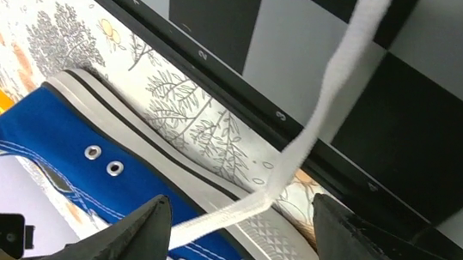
How far are the tips of the gripper jaws from the shoe at (74, 154)? Answer in a sentence. Answer: I estimate 0.11 m.
